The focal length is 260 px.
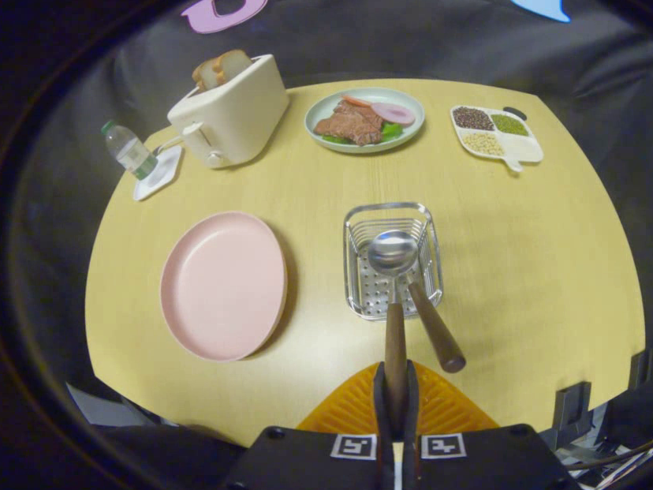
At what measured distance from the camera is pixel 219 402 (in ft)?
0.875

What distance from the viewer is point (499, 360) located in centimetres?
21.8

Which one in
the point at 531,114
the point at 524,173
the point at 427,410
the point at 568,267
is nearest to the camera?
the point at 427,410

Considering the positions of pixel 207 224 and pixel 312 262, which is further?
pixel 207 224

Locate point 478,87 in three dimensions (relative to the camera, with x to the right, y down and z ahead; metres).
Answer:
(0.329, -0.472, 0.446)

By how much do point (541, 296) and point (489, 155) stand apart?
261 mm

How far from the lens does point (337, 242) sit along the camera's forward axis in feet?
1.079

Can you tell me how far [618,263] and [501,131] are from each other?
344 mm

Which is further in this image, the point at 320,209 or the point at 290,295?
the point at 320,209

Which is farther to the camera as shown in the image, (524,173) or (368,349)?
(524,173)

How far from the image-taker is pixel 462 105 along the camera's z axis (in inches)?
16.25

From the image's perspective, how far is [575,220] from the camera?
10.35 inches

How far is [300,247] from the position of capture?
338 millimetres

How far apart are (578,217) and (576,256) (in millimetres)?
88

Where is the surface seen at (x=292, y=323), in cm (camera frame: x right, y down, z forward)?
(-4.4, 10.6, 29.6)

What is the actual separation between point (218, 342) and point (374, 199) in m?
0.305

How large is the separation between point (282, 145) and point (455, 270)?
0.372 metres

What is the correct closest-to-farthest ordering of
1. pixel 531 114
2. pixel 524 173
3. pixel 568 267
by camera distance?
pixel 568 267, pixel 524 173, pixel 531 114

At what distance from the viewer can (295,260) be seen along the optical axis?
331 mm

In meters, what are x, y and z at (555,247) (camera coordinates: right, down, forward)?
(0.314, -0.004, 0.256)

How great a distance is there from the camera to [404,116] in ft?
1.276

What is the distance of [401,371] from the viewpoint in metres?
0.115

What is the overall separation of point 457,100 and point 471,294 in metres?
0.472
